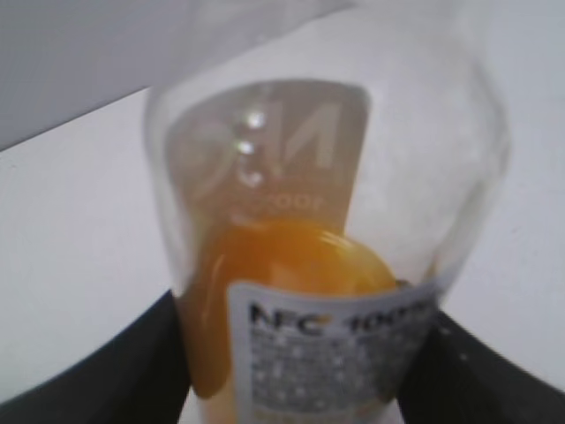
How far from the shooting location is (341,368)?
0.076m

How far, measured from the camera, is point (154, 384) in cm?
8.6

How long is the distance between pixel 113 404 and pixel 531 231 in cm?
23.5

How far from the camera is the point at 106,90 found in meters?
0.275

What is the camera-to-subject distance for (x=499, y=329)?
194mm

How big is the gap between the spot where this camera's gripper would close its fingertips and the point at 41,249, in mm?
122

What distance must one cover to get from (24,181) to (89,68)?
0.304 feet

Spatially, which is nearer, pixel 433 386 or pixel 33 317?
pixel 433 386

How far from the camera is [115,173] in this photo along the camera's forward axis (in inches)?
8.71

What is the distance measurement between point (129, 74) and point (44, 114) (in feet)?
0.206

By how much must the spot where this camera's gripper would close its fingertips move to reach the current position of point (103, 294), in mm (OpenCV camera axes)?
(-74, 5, 54)

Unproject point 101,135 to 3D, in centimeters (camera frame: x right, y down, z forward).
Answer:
(-10.0, -3.5, 23.8)

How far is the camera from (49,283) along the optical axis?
0.173 metres

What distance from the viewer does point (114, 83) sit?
11.00 inches

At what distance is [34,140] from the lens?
226mm

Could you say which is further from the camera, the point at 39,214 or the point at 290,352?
the point at 39,214

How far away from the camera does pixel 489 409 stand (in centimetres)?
6.5

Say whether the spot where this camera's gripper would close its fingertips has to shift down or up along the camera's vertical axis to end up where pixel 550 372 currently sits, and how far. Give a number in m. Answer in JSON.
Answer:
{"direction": "down", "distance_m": 0.039}

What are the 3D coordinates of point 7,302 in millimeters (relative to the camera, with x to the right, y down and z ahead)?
(-104, 38, 164)

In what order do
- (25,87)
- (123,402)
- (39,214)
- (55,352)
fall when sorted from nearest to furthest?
(123,402), (55,352), (39,214), (25,87)

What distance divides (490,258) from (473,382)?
0.165 metres

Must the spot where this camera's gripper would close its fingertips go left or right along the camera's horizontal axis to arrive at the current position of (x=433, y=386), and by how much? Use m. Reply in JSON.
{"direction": "right", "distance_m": 0.027}

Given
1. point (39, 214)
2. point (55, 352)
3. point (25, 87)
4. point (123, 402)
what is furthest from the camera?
point (25, 87)

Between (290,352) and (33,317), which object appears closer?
(290,352)

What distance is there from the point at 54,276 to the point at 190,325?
0.324 feet

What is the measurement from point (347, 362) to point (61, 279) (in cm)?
14.1

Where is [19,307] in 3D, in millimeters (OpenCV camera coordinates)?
(-99, 40, 163)
